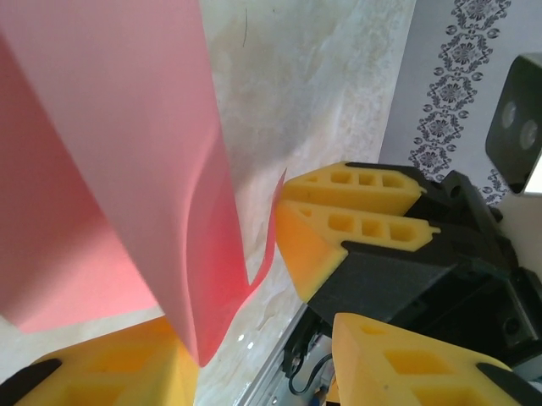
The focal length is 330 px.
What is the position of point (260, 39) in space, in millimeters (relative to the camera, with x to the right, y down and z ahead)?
(-2, -75, 149)

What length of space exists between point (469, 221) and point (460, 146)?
53.9 centimetres

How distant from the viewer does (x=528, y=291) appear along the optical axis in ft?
0.322

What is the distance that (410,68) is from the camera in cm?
54.6

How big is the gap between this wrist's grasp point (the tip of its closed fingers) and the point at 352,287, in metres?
0.030

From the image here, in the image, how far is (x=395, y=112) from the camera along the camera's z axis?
23.25 inches

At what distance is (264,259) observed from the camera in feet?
0.723

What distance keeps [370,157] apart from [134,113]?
1.377ft

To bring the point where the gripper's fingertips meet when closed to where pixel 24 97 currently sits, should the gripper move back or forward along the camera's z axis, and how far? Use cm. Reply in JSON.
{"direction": "back", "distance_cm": 1.9}

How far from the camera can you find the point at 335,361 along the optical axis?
9.2cm

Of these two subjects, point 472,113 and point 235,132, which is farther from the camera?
point 472,113

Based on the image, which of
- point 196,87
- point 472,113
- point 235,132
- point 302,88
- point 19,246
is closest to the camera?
point 19,246

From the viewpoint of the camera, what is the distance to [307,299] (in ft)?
0.375

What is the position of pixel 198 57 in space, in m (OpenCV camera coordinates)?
(-0.024, -0.053, 0.119)

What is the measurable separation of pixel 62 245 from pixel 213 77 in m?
0.081

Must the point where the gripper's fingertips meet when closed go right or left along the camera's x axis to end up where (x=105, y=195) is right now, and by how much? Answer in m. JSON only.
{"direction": "left", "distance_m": 0.049}

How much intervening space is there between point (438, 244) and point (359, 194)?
0.035 meters

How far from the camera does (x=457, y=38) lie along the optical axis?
0.499 metres

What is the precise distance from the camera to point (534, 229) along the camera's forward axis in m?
0.108

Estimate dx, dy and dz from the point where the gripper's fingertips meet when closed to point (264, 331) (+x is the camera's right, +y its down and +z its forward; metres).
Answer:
(-0.002, 0.077, 0.200)

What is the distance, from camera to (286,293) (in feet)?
1.036

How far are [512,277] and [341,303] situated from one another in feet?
0.170

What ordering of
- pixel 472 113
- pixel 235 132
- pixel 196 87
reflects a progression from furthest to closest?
pixel 472 113
pixel 235 132
pixel 196 87

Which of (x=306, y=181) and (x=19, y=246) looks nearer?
(x=19, y=246)

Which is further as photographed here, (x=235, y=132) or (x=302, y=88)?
(x=302, y=88)

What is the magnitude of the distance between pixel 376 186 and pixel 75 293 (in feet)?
0.360

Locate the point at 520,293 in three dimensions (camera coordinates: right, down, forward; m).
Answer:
(0.076, 0.026, 0.099)
